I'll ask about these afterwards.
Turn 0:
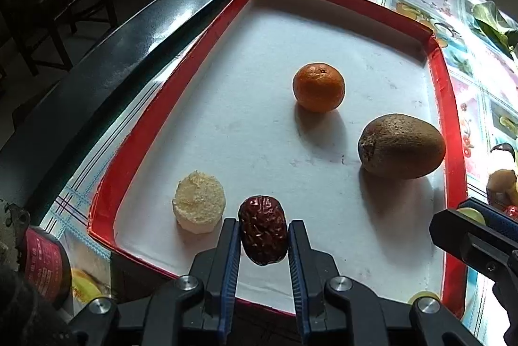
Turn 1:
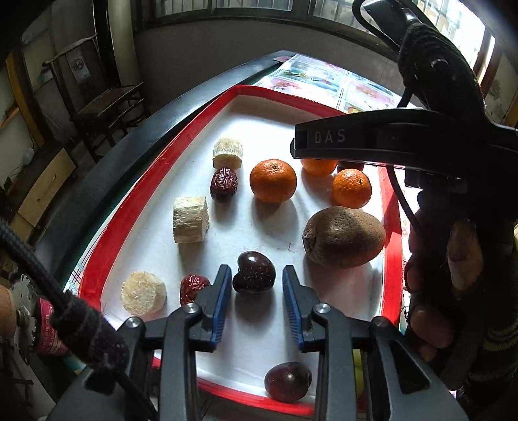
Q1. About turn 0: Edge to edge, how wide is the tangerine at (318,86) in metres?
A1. 0.035

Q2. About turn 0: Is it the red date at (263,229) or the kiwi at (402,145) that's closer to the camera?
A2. red date

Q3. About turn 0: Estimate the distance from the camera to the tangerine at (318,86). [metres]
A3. 0.182

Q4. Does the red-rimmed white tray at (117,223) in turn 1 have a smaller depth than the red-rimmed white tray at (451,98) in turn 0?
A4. yep

